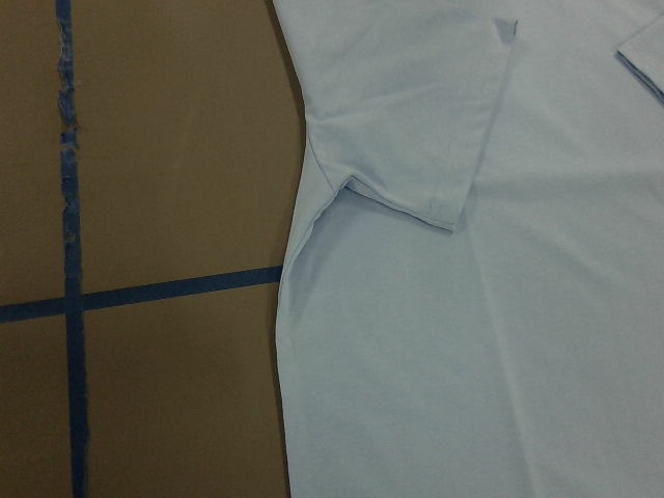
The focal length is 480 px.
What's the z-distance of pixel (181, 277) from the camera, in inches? 11.5
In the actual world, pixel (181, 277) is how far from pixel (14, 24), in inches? 8.5
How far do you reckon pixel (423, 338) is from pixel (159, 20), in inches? 11.3
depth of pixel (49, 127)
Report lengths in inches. 12.2
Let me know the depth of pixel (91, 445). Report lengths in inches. 10.3
